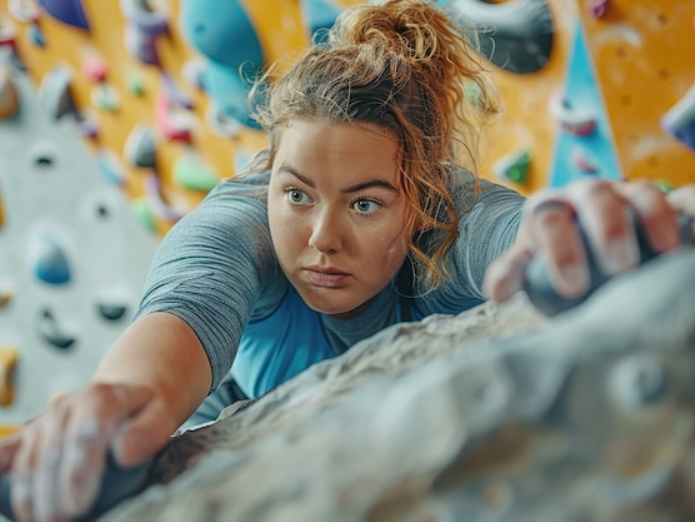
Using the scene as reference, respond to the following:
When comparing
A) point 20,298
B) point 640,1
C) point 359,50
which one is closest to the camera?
point 359,50

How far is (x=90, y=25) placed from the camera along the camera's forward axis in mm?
1440

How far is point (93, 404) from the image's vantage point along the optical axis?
0.31 m

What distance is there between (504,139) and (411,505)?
1006 mm

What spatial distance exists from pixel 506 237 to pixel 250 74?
0.84m

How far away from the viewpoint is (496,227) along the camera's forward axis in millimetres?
587

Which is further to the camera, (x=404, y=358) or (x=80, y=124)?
(x=80, y=124)

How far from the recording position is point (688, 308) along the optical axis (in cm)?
24

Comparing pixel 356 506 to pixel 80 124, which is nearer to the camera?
pixel 356 506

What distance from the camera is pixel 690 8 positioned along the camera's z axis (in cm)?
104

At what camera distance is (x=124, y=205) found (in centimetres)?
150

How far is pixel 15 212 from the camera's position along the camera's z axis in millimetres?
1558

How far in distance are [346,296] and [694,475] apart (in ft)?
1.35

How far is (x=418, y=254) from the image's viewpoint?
64cm

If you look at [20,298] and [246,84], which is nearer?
[246,84]

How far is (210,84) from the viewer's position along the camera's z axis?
1356 mm

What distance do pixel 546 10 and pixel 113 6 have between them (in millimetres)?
742

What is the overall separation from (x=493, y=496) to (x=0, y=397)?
5.07ft

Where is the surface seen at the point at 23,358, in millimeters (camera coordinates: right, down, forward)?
(-625, 188, 1592)

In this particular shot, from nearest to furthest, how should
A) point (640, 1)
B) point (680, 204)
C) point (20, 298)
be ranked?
1. point (680, 204)
2. point (640, 1)
3. point (20, 298)

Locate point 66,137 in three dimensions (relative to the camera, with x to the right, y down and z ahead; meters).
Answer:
(-0.51, -0.23, 1.52)

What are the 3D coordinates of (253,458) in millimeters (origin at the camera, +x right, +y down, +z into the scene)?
(-30, 63, 267)

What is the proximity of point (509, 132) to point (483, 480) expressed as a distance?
3.28ft
